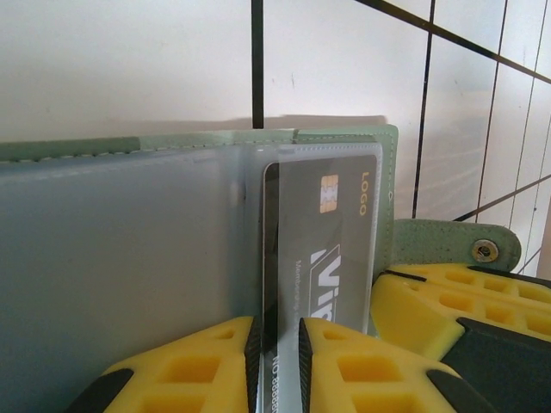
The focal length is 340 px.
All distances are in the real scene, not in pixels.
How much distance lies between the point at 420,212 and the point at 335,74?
3.72 inches

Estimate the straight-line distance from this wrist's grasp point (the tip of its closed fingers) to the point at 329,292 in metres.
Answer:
0.025

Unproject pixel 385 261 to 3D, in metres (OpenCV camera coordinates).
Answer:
(0.047, 0.023, 0.144)

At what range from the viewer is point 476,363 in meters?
0.101

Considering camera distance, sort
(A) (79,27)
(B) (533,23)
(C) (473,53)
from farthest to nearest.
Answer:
(B) (533,23), (C) (473,53), (A) (79,27)

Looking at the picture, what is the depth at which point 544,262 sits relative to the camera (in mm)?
468

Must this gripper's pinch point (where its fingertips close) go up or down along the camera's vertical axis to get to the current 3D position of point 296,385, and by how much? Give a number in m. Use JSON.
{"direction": "down", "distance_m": 0.022}

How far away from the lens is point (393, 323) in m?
0.124

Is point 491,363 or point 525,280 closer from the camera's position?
point 491,363

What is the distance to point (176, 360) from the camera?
71 mm

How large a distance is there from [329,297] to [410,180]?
0.255ft

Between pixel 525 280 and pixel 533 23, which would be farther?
pixel 533 23

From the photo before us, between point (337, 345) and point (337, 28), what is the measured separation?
93 mm

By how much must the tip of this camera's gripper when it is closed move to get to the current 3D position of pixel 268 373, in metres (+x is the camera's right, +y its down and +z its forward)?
(-0.003, 0.014, 0.005)

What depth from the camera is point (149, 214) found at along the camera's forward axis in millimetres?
70

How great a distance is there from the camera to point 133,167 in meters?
0.066

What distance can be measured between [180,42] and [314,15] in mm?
46

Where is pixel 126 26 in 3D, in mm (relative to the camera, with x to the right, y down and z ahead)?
(-29, -36, 66)

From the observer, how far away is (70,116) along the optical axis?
0.205ft

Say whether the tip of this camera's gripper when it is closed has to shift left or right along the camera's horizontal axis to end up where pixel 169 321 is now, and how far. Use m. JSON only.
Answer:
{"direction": "left", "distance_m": 0.025}

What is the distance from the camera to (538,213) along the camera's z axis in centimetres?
39.4

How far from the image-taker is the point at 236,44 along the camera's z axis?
84 mm

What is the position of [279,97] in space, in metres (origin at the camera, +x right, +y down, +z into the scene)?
(0.002, -0.031, 0.096)

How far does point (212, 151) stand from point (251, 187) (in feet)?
0.045

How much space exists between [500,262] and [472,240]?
0.014 m

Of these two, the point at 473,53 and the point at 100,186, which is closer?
the point at 100,186

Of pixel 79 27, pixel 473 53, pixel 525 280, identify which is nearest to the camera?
pixel 79 27
